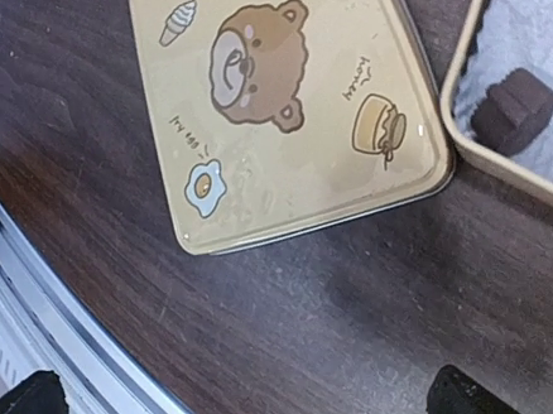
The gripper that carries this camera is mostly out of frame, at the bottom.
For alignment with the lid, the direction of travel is right.
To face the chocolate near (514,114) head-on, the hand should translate 7.6 cm to the right and 6.0 cm up.
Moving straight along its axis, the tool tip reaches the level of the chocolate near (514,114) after 3.8 cm.
